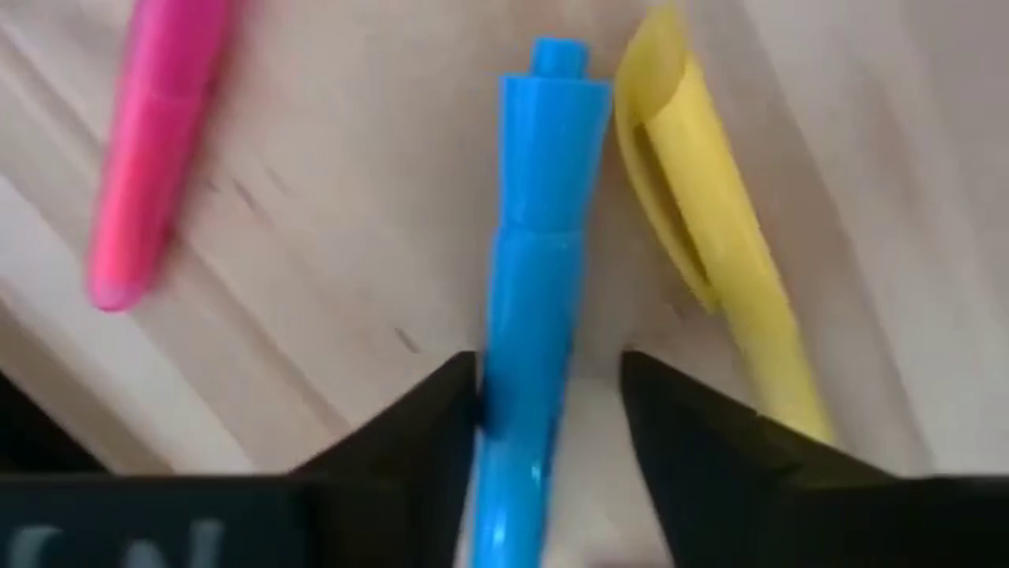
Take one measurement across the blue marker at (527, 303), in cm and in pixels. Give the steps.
Physical size: about 1.7 cm
Endpoints: (488, 300), (578, 307)
Size in pixels = sqrt((578 - 488)^2 + (307 - 300)^2) = 90 px
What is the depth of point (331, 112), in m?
0.099
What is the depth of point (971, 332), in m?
0.103
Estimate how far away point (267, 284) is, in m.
0.114
